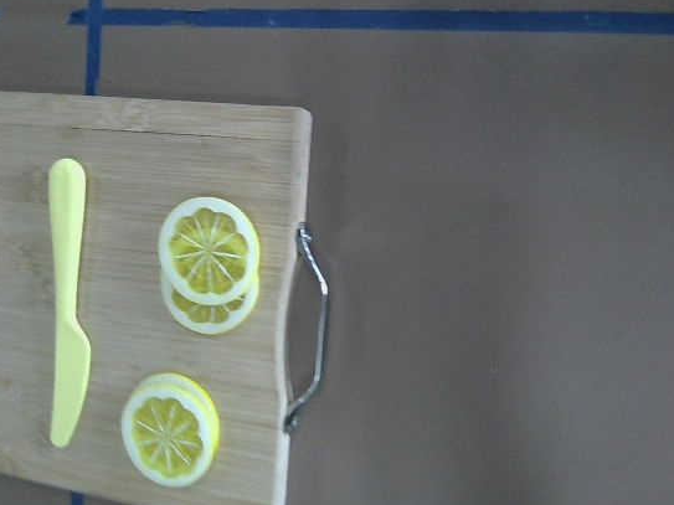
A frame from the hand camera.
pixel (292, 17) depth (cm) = 31.6
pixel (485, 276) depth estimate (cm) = 30.3
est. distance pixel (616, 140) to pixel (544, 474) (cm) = 17.6
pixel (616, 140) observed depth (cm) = 28.3
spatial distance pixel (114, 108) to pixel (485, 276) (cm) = 22.8
